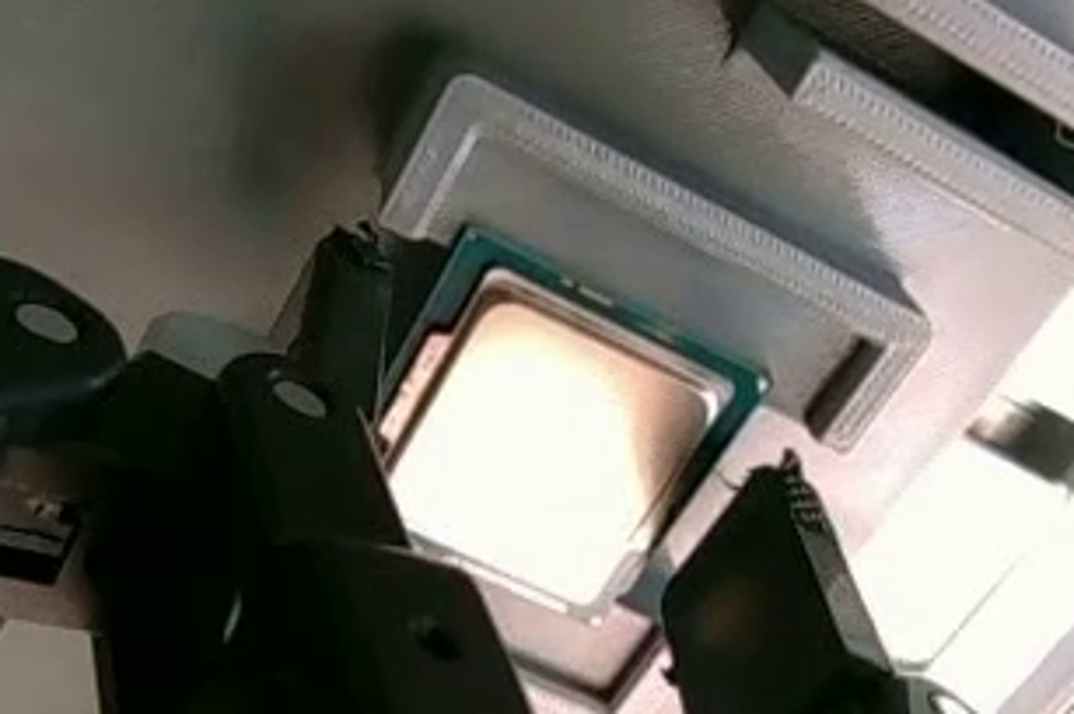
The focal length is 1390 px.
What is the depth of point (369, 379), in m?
0.124
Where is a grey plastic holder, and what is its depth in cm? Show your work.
Location: (491, 159)
Endpoints: (412, 141), (897, 383)
Apparent size = sqrt((897 - 412)**2 + (383 - 141)**2) = 542 px
Actual size ~ 5.8 cm
Distance = focal length * actual size / apparent size = 1390 * 5.8 / 542 = 14.9 cm
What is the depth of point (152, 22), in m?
0.142
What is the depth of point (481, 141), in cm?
13.7
